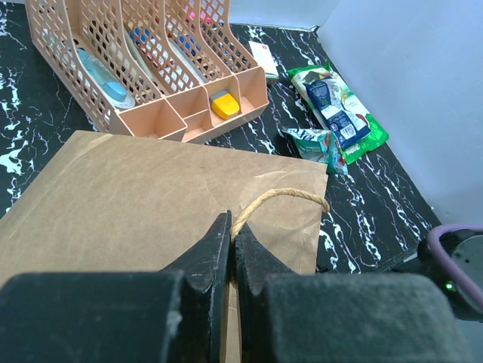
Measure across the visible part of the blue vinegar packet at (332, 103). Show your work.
Physical span ≈ 17.8 cm
Opposite edges: (318, 80), (357, 141)
Span in the image = √((357 - 318)² + (141 - 80)²) = 72 px
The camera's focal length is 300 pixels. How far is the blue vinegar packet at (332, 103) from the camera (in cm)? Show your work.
Depth = focal length × physical span / span in the image = 300 × 17.8 / 72 = 74.2 cm
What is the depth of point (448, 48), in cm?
69.8
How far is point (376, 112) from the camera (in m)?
0.88
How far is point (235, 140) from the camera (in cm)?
59.8
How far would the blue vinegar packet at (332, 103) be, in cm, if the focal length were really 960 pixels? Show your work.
Depth = focal length × physical span / span in the image = 960 × 17.8 / 72 = 237.3 cm
